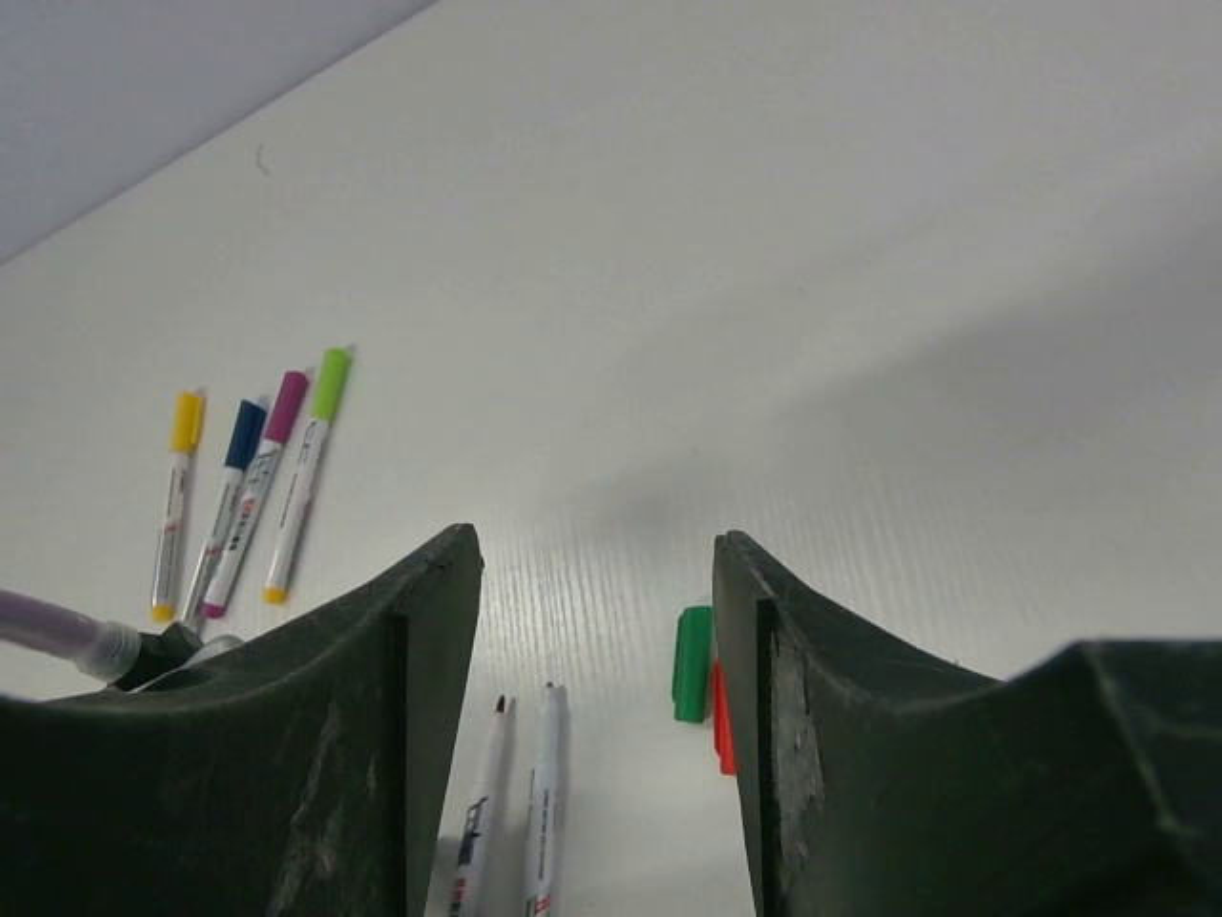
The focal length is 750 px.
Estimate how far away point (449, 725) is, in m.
0.127
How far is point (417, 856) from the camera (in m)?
0.107
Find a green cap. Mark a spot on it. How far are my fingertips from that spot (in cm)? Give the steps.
Where the fingertips would meet: at (609, 538), depth ≈ 14.9 cm
Green cap: at (337, 358), depth ≈ 41.6 cm
Ahead = object depth − fingertip depth = 41.6 − 14.9 = 26.7 cm
Right of the fingertips ≈ -15.7 cm
Down from the fingertips ≈ -7.0 cm
Total distance = √(ahead² + right² + down²) = √(26.7² + (-15.7)² + (-7.0)²) = 31.8 cm
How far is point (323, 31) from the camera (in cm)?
51.9
